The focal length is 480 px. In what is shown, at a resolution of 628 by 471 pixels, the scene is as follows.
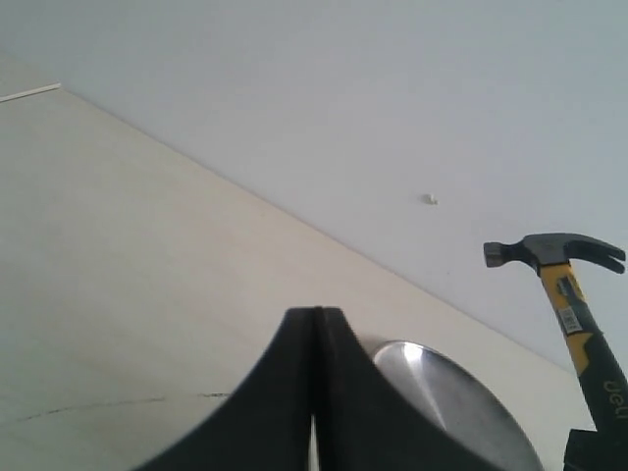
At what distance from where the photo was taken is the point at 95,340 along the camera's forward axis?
35.6cm

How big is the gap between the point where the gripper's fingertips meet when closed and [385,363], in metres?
0.399

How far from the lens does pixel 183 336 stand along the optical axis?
401mm

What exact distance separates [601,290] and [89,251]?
65.5cm

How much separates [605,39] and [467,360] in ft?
1.343

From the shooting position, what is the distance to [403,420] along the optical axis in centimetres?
7.1

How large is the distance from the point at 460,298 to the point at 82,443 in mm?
558

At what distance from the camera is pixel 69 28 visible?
640 millimetres

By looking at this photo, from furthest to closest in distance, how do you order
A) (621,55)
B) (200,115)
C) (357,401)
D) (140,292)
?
(200,115)
(621,55)
(140,292)
(357,401)

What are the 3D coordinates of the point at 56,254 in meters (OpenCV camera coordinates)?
(-0.213, 0.034, 0.406)

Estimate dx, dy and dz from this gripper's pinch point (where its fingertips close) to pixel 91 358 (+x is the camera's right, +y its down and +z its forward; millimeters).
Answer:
(-156, 70, 221)

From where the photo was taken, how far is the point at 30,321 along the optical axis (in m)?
0.342

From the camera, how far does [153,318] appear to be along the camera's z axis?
0.402m

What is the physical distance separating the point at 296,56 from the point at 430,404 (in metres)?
0.432

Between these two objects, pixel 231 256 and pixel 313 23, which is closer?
pixel 231 256

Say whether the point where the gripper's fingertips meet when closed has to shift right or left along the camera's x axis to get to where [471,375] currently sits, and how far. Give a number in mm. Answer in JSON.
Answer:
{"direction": "right", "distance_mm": 178}

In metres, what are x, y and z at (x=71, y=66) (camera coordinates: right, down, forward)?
(-0.327, -0.199, 0.660)

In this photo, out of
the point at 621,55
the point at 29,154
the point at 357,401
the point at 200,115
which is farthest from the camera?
the point at 200,115

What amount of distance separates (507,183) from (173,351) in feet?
1.545

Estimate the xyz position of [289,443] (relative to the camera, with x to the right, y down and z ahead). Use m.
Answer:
(-0.003, 0.030, 0.064)

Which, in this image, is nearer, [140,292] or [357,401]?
[357,401]

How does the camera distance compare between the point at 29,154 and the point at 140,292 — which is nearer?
the point at 140,292

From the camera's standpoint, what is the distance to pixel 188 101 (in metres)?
0.656

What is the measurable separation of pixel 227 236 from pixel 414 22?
33.6cm

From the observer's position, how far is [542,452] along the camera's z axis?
525 millimetres

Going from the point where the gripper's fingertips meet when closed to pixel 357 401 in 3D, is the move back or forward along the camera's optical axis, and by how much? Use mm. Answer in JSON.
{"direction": "back", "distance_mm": 44}

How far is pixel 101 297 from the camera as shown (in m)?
0.391
